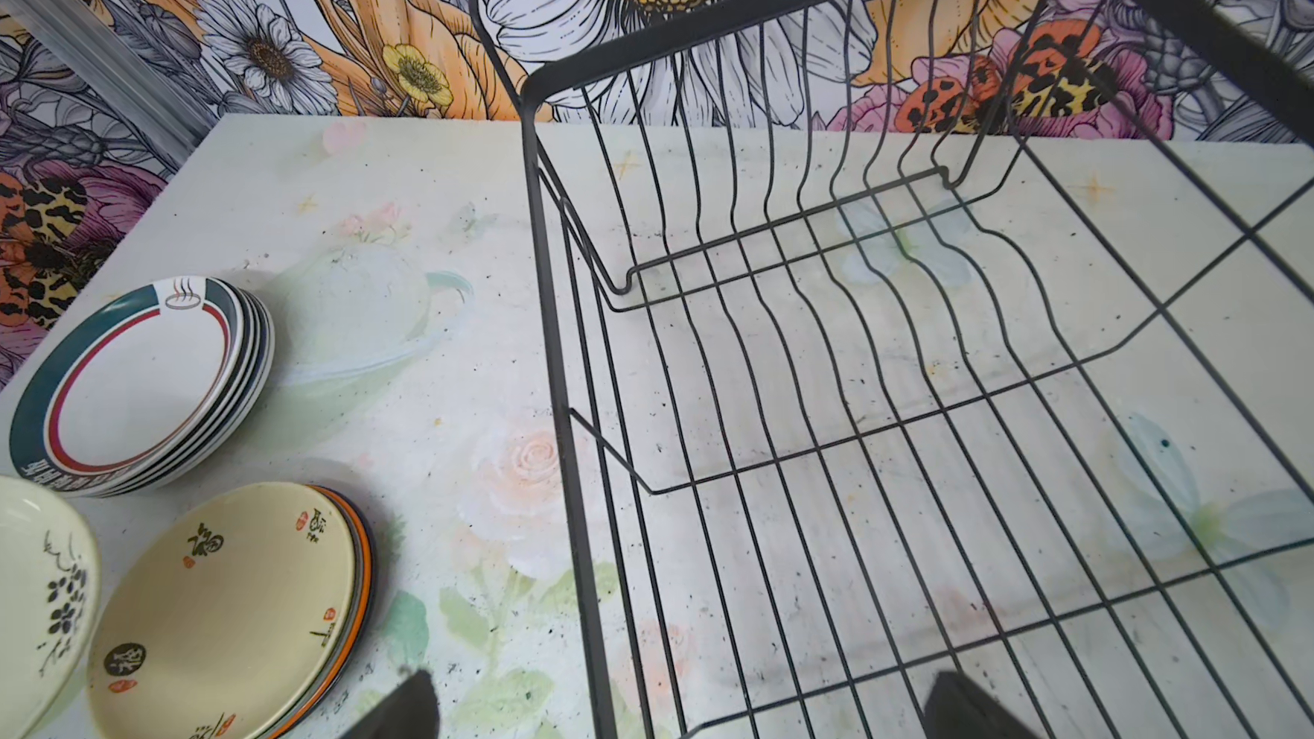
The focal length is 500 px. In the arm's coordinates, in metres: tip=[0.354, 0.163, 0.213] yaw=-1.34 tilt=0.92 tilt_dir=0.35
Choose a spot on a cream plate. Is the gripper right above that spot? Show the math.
Cream plate: pixel (228, 607)
Where the gripper would land: (736, 682)
Offset right in the picture ≈ -0.321 m
Offset up in the picture ≈ 0.043 m
Picture right, in the arm's axes = (cos(yaw), sin(yaw)) = (cos(-1.34), sin(-1.34)) = (0.229, -0.973)
Picture up, in the arm's axes = (-sin(yaw), cos(yaw)) = (0.973, 0.229)
Move = offset right × picture right + offset up × picture up = -0.321 × (0.229, -0.973) + 0.043 × (0.973, 0.229) = (-0.032, 0.322) m
New position = tip + move = (0.354, 0.163) + (-0.032, 0.322) = (0.322, 0.485) m
Distance to move = √((-0.032)² + 0.322²) = 0.324 m
Lined up (within 0.02 m)? 0.324 ≥ 0.02, so no
